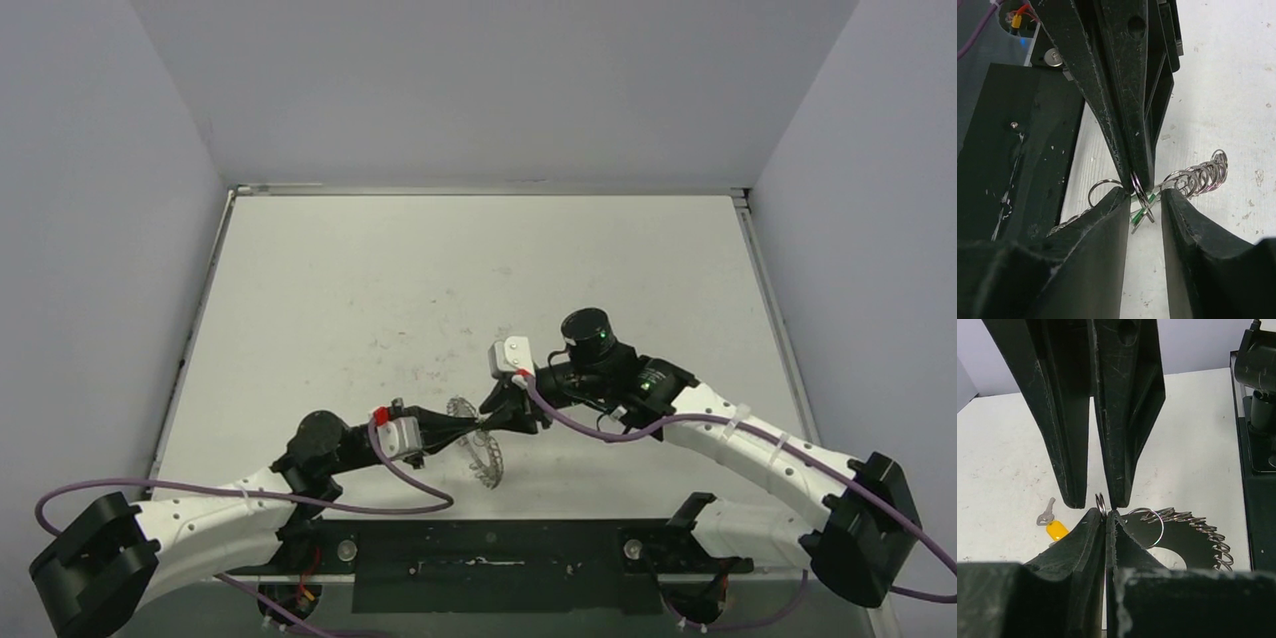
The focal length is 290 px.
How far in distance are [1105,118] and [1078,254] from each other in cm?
8.3

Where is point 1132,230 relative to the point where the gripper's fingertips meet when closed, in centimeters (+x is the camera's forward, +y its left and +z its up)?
(17.3, -0.3, -6.2)

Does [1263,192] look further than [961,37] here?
No

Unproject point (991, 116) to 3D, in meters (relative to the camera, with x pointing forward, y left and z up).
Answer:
(0.385, 0.157, 0.054)

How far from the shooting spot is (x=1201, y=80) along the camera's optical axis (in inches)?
14.95

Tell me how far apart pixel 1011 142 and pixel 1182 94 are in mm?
226

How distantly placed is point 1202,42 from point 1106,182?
0.795 feet

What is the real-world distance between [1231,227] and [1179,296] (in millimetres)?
259

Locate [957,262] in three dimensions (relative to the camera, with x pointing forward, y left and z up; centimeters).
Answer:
(3.5, 1.8, -1.2)

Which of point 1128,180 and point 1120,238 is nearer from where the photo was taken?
point 1120,238

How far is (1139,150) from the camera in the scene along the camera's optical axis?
0.470 ft

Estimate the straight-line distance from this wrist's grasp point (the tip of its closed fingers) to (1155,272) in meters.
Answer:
0.191

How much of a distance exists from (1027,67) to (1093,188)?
0.632ft

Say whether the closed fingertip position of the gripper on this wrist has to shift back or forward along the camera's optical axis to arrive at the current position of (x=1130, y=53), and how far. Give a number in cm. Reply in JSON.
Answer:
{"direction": "back", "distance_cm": 2.0}

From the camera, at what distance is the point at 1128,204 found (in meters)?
0.146

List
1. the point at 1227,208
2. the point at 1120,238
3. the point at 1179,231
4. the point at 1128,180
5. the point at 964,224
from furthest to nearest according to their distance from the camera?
the point at 964,224 → the point at 1227,208 → the point at 1128,180 → the point at 1120,238 → the point at 1179,231

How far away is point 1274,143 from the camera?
0.342m

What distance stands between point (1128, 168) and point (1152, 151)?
0.068 ft

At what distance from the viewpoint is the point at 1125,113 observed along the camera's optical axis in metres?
0.139

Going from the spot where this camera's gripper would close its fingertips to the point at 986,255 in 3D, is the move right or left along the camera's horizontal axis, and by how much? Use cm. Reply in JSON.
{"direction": "left", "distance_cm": 3.0}

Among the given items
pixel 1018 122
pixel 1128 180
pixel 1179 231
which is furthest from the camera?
pixel 1018 122

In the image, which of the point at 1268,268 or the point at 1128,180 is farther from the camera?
the point at 1128,180

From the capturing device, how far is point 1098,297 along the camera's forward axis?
0.071m

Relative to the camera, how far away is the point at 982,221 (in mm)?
343

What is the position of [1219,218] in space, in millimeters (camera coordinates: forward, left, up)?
(319, -119, -67)

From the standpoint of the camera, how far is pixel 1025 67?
0.405m

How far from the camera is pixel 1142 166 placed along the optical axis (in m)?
0.146
